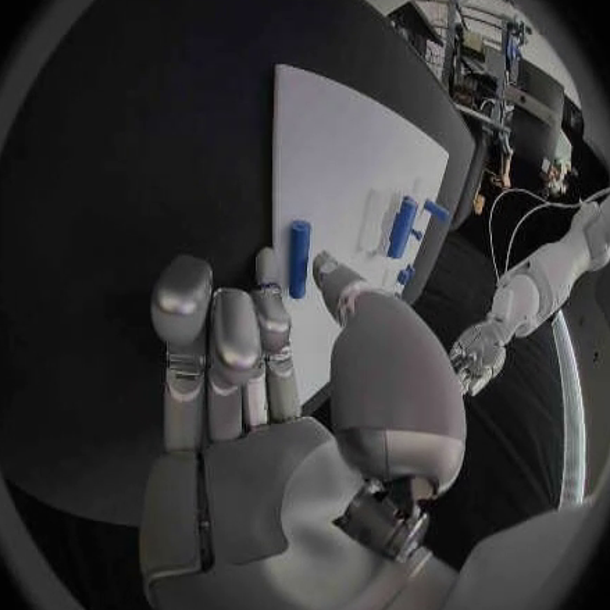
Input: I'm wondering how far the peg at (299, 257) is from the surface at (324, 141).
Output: 2.8 in.
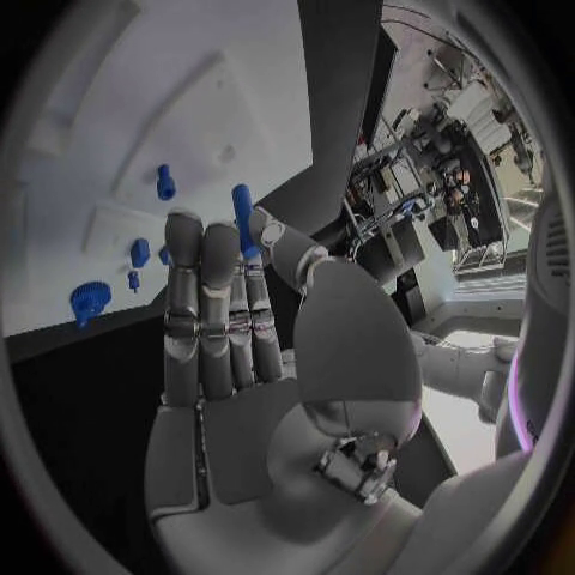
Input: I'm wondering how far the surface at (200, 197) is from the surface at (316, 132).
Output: 5.6 in.
